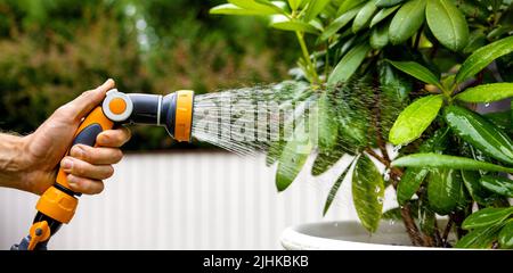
Prompt: the nozzle adjustment dial, width
(Unit: inches)
Response: 1.3

Prompt: I wonder which is bigger, the garden hose nozzle seen at (87,134) or the nozzle spray head seen at (153,110).
Response: garden hose nozzle

Prompt: Ignore everything else; how wide is the green leaf seen at (367,192) in inches?
Response: 1.5

Prompt: Check the length of the green leaf seen at (367,192). (Unit: inches)
Response: 3.7

Prompt: Distance between the garden hose nozzle seen at (87,134) and the nozzle spray head seen at (153,110) please
(Unit: inches)
Response: 3.3

Prompt: How much distance lies between the nozzle adjustment dial seen at (117,106) and the green leaf seen at (367,192), point to point in inches?
Response: 12.6

